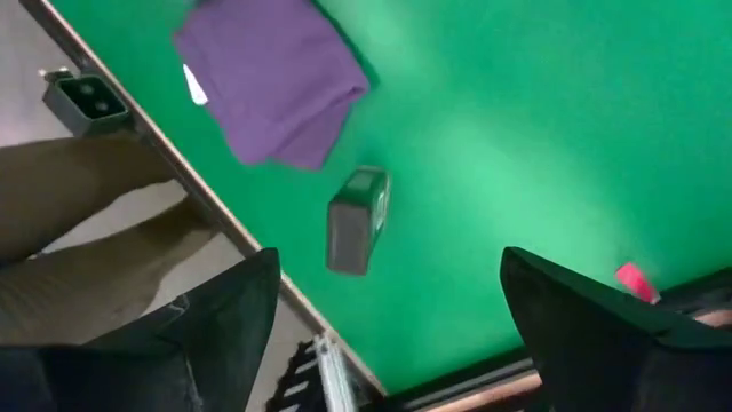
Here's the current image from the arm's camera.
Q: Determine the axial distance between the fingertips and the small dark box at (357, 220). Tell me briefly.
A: Something like 135 millimetres.
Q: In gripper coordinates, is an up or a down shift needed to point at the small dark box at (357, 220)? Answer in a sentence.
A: To aim directly at the small dark box at (357, 220), the end effector must shift, in its own frame, down.
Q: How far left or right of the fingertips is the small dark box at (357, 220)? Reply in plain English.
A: For the small dark box at (357, 220): 15 millimetres to the left.
